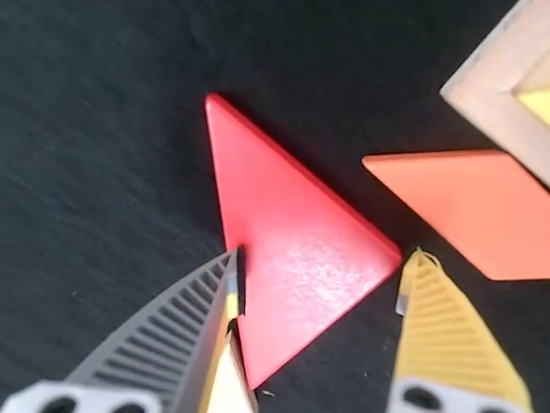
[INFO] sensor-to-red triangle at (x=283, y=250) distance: 12 cm
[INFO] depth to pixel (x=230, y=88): 10 cm
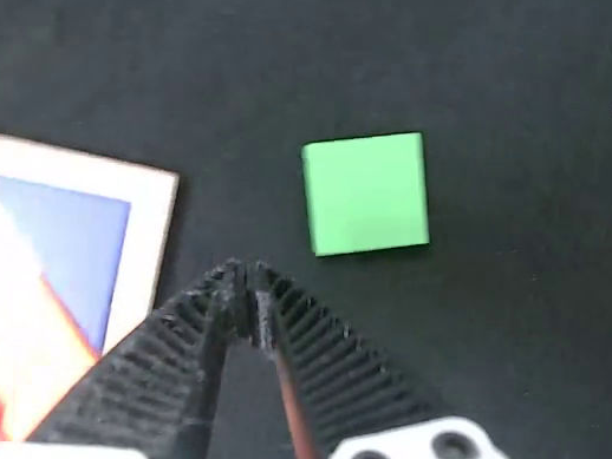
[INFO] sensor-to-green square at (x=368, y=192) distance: 17 cm
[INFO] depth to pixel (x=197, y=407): 8 cm
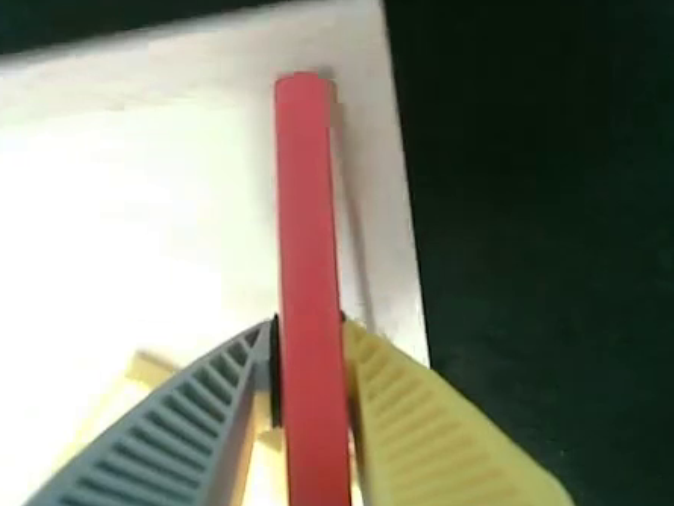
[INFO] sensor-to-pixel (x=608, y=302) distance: 15 cm
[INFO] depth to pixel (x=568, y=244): 14 cm
